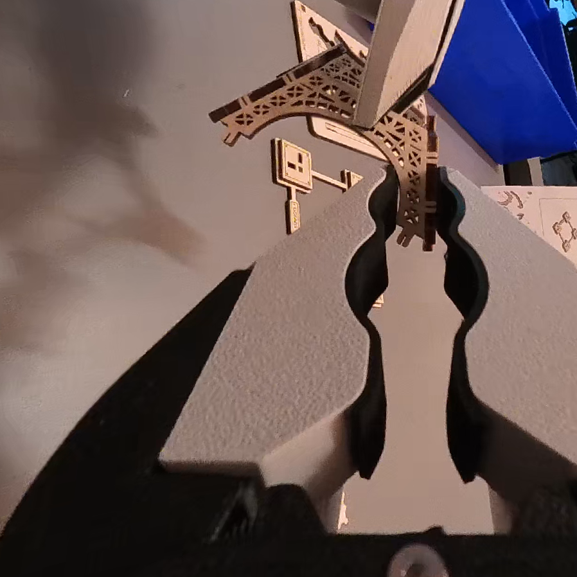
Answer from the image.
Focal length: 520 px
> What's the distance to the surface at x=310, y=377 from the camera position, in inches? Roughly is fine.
3 in
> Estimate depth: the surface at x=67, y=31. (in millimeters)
203 mm
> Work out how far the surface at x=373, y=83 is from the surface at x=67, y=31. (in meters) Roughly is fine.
0.13 m
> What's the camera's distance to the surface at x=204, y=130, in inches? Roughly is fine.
9 in
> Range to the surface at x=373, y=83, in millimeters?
125 mm
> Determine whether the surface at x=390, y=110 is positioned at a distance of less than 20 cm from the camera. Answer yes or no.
yes
